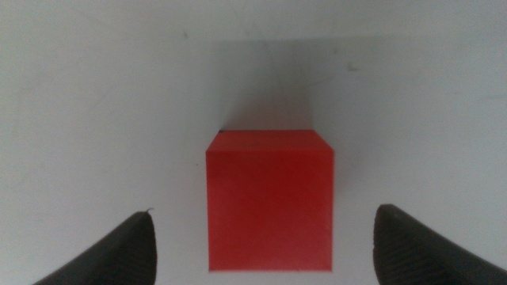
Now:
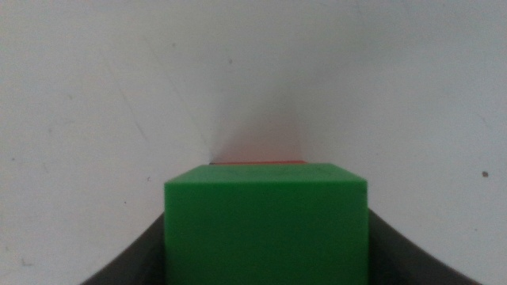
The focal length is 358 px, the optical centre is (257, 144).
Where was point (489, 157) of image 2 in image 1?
out of view
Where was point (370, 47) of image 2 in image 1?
out of view
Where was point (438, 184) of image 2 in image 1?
out of view
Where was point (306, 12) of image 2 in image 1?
out of view
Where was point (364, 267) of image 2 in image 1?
on the gripper
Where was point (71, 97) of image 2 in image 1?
out of view
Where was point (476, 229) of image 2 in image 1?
out of view
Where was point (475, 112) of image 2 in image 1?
out of view
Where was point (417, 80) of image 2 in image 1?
out of view
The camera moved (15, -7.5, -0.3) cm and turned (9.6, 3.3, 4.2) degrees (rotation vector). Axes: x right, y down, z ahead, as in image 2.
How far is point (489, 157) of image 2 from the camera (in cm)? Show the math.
In image 1: out of view, so can't triangulate
Depth by eye ≈ 18.9 cm
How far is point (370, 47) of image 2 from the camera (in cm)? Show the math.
In image 1: out of view, so can't triangulate
Depth by eye ≈ 18.5 cm
